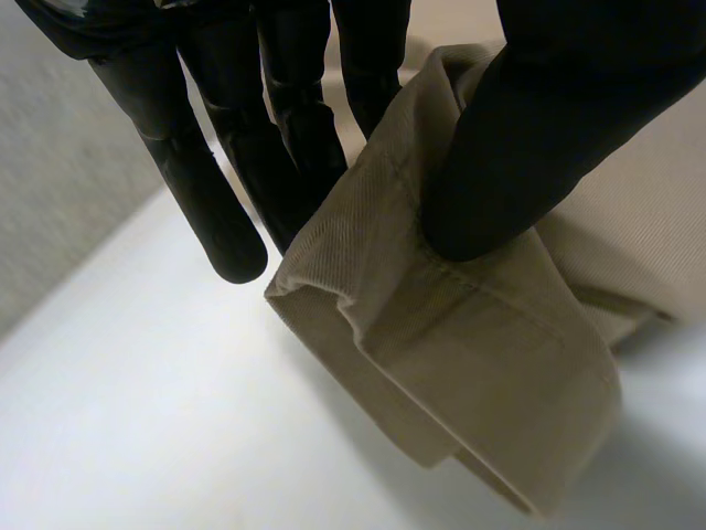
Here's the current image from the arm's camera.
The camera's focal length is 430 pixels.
Give me the depth of the point at <49, 104>. Use m. Leave out the unit.
=> 0.556
how far away is the point at <175, 353> from the camera in this shot
Use m. Leave out the unit.
=> 0.302
what is distance between the point at <168, 451> and the point at <67, 446>
Use m. Leave out the unit.
=> 0.098
